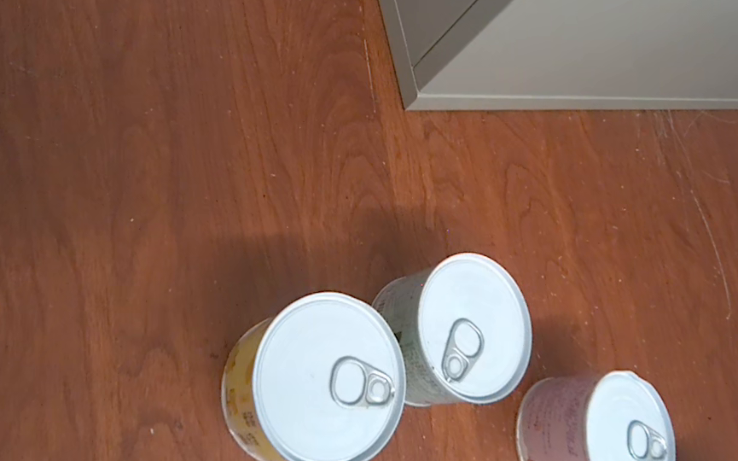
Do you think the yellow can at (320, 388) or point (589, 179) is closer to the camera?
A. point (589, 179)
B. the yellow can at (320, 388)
B. the yellow can at (320, 388)
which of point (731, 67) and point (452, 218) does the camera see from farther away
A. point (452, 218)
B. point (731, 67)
B. point (731, 67)
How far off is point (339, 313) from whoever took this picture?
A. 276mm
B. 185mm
A. 276mm
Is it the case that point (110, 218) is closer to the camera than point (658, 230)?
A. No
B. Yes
B. Yes
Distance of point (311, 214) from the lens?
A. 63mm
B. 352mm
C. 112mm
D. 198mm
B. 352mm
